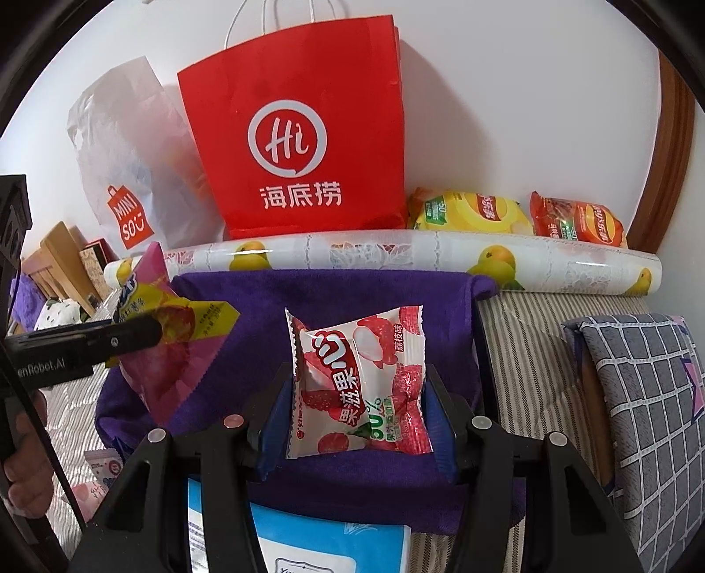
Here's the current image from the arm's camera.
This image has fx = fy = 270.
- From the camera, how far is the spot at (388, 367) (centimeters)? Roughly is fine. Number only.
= 11
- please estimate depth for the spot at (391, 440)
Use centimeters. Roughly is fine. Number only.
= 10
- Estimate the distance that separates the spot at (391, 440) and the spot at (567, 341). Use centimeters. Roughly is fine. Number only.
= 23
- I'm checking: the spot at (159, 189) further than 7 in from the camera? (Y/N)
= Y
